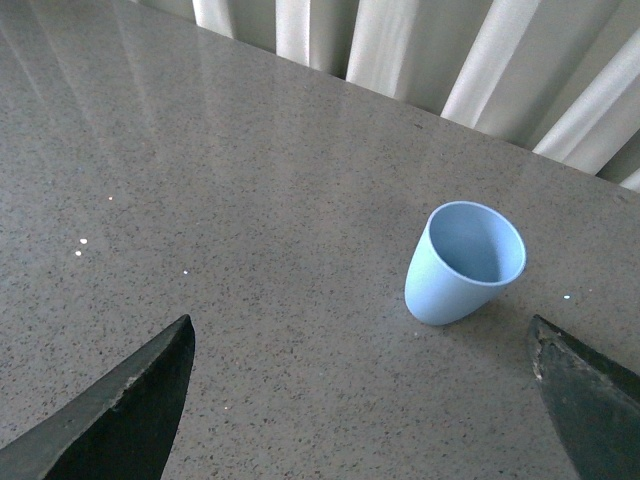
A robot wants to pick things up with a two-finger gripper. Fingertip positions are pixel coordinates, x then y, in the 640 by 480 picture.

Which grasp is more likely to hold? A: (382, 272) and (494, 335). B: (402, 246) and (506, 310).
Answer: B

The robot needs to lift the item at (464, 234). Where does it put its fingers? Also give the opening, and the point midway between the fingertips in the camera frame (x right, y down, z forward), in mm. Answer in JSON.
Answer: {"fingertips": [[412, 231], [515, 293]], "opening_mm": 90, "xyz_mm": [112, 12, 313]}

